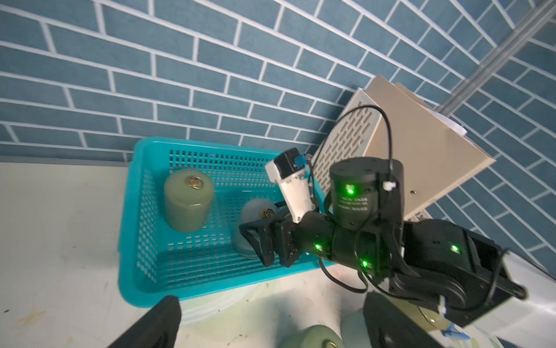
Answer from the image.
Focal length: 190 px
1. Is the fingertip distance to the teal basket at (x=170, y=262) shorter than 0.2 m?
No
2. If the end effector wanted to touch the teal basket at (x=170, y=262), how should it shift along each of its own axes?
0.171 m left / 0.169 m down / 0.178 m forward
